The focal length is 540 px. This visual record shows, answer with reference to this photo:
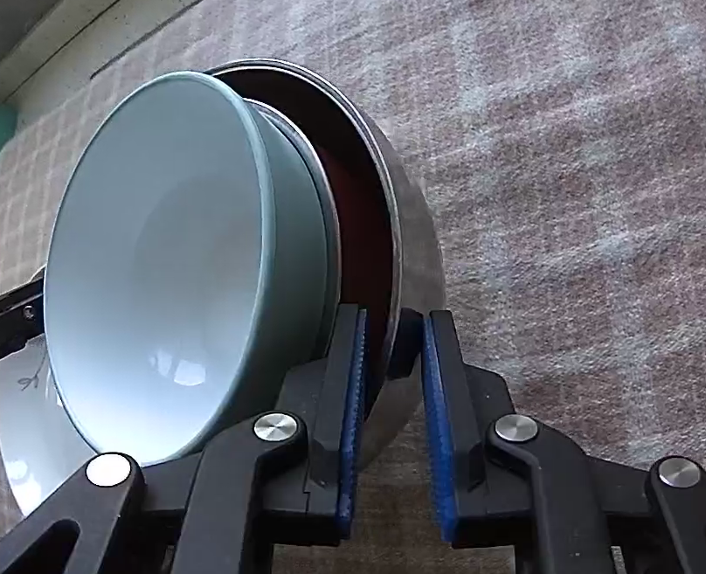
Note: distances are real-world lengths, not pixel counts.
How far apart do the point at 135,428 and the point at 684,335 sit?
0.18 m

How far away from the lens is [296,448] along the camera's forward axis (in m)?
0.08

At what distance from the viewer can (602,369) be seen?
0.19 metres

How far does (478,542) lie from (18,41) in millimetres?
750

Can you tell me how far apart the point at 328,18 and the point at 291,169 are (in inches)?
7.87

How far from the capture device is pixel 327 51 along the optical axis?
0.28 meters

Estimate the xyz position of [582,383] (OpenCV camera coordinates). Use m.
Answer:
(0.085, 0.039, 0.189)

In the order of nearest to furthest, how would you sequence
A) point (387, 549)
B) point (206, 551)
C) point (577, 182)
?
point (206, 551) < point (577, 182) < point (387, 549)

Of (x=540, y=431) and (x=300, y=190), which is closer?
(x=540, y=431)

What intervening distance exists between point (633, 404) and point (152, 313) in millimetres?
173

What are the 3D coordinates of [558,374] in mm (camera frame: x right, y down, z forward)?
(77, 35, 194)

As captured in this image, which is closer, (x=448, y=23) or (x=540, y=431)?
(x=540, y=431)

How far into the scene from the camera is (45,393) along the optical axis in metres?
0.32

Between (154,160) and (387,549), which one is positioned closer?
(154,160)

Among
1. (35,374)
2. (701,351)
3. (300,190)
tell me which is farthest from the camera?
(35,374)

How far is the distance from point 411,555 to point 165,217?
170 mm

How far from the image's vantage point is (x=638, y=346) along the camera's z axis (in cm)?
18.1

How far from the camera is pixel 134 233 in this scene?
0.18 metres

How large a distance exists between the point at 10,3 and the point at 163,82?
0.56 meters

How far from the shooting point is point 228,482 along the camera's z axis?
7.2 centimetres

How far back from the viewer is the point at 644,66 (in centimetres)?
18.5

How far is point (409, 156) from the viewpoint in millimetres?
238

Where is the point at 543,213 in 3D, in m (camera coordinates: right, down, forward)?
(0.076, -0.028, 0.206)
